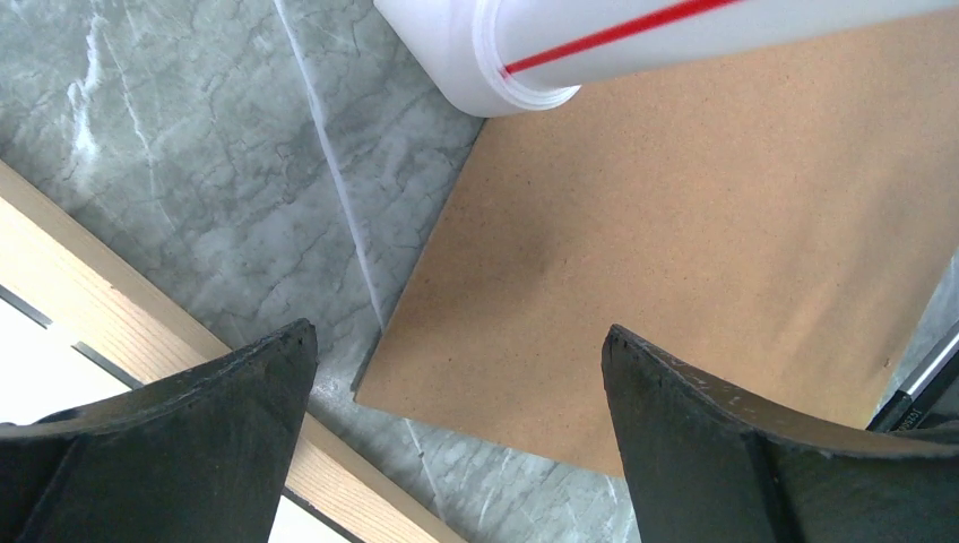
Does the brown backing board located at (717, 208) appear on the right-hand side relative to the gripper? True or false? Answer: true
Along the direction of approach, how far does the brown backing board located at (717, 208) lie ahead of the tips, in centimeters? Answer: It's 7.8cm.
How far would the fingers have to move in a straight line to touch the wooden strip located at (65, 272), in centimeters? Answer: I'd put it at 9.9cm.
